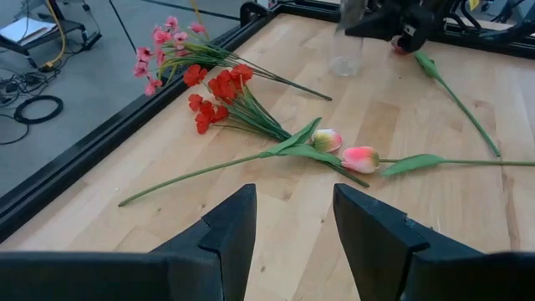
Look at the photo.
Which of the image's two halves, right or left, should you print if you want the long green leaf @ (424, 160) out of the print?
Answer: left
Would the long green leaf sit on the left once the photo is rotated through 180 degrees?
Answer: yes
